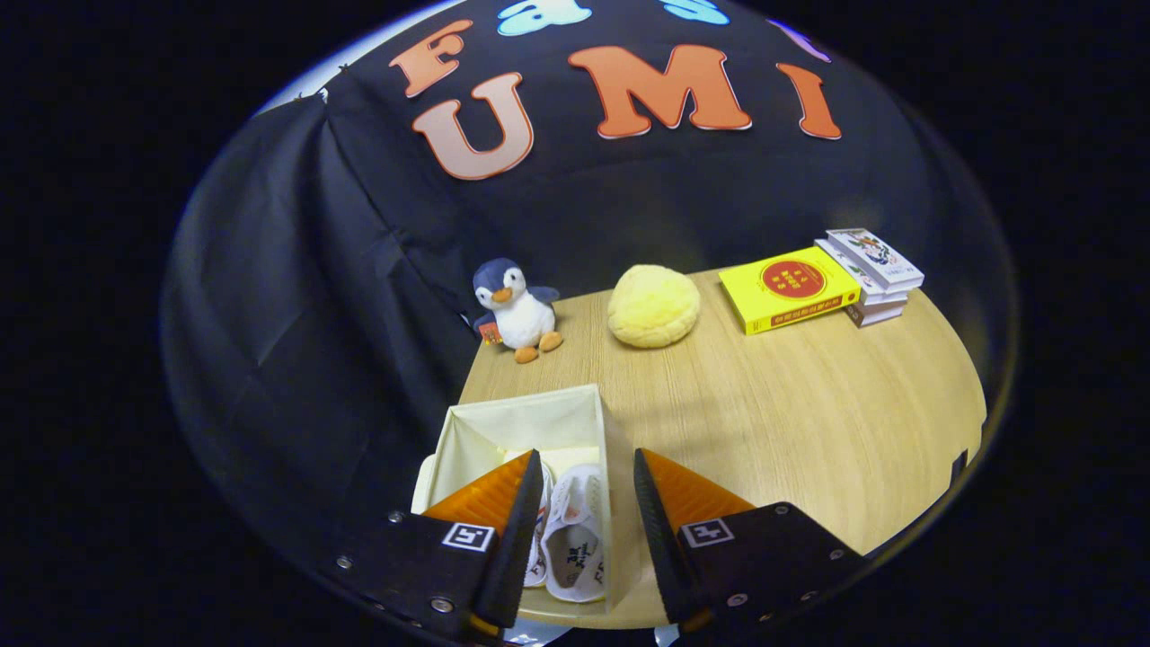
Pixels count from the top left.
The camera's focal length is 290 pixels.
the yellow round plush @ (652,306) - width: 5.9 inches
